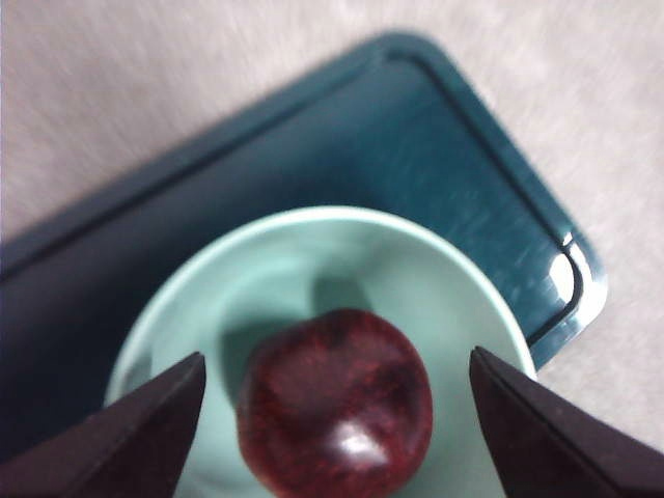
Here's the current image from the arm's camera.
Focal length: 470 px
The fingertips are 7.0 centimeters off the tabletop.
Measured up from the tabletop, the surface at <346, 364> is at 5.5 centimeters.
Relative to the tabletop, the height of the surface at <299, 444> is 5.7 centimeters.
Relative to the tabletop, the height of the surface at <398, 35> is 0.0 centimeters.
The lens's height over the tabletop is 19.4 centimeters.
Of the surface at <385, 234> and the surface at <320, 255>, the surface at <320, 255> is lower.
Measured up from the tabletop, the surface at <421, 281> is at 3.2 centimeters.
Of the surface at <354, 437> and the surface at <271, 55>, the surface at <271, 55> is lower.
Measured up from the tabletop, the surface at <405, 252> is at 3.7 centimeters.
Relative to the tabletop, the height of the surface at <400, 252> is 3.5 centimeters.
